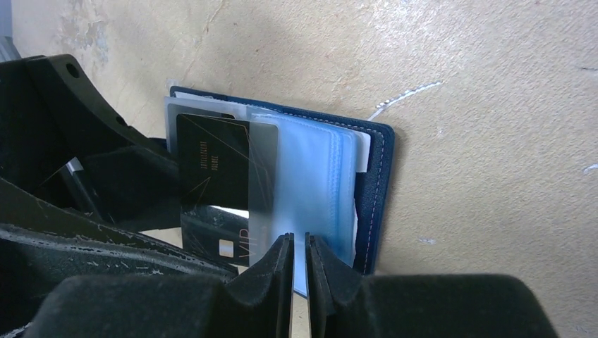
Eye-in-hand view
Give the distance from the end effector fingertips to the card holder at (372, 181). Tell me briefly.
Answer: Measured from the fingertips, the card holder at (372, 181) is 48 millimetres away.
